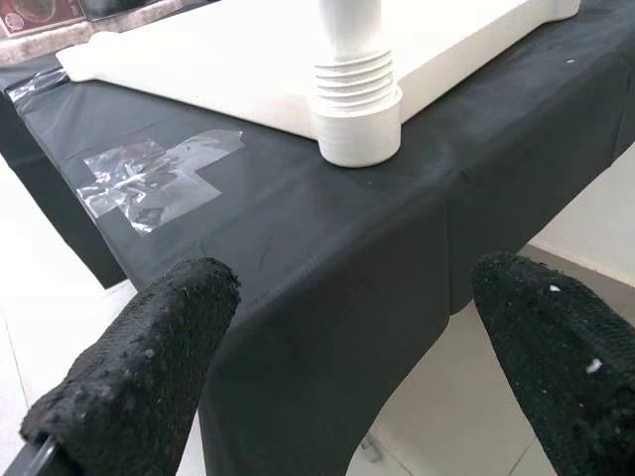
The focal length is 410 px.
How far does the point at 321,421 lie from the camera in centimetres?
20.7

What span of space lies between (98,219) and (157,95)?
0.800ft

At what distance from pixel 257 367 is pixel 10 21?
4.094 ft

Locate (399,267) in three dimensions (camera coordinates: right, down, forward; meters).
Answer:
(0.040, 0.017, 0.216)

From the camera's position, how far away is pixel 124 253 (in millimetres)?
222

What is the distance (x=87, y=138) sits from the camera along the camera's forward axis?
371 mm

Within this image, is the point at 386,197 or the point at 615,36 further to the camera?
the point at 615,36

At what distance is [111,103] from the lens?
447 mm

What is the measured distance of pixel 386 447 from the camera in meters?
0.82

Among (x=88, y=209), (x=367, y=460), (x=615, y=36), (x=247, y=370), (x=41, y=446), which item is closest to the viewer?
(x=41, y=446)

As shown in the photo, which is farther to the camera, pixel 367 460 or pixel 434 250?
pixel 367 460

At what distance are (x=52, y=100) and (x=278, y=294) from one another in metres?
0.50

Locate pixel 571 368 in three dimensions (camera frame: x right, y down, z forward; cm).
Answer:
(4.1, 2.2, 6.7)

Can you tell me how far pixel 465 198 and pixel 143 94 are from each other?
388 mm

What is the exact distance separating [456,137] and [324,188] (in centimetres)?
9.6

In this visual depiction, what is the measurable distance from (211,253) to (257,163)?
0.301ft

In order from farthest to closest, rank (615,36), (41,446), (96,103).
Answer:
1. (96,103)
2. (615,36)
3. (41,446)

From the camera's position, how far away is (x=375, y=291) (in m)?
0.21

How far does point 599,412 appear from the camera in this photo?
61 millimetres

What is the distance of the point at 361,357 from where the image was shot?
216 mm

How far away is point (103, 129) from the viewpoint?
1.257ft

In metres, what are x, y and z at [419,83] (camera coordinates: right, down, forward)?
(0.066, -0.106, 0.281)

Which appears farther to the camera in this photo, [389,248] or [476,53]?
[476,53]
